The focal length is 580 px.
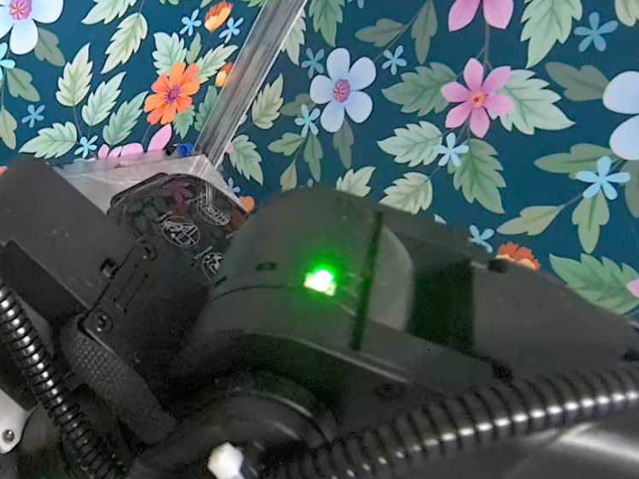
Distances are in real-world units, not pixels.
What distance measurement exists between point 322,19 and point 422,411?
2.299 ft

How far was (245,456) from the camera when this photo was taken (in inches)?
5.30

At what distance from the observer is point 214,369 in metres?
0.145

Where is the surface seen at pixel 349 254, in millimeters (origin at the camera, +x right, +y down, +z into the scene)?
(6, 4, 159)

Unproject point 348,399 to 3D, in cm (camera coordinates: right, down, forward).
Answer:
(0.6, 3.5, 13.9)

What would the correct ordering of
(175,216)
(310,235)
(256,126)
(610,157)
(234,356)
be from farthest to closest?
(256,126), (610,157), (175,216), (310,235), (234,356)

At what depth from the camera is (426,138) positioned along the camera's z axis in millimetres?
731

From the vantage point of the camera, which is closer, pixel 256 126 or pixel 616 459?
pixel 616 459

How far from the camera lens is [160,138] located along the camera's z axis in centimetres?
80.6

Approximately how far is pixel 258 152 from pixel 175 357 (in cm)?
71.0

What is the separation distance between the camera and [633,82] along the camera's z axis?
2.059ft

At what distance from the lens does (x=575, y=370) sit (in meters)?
0.143

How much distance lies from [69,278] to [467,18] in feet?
1.996

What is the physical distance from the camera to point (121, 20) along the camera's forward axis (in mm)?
620

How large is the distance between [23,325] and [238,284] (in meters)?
0.065

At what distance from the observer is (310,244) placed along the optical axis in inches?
6.23

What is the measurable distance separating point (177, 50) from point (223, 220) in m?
0.428

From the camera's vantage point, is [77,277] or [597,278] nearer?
[77,277]

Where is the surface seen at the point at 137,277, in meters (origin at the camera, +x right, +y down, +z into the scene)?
(-0.057, 0.011, 0.176)

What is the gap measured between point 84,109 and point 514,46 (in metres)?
0.445

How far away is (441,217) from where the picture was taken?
29.07 inches

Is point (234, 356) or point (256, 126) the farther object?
point (256, 126)

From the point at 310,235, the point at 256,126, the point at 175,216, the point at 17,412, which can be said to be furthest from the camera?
the point at 256,126
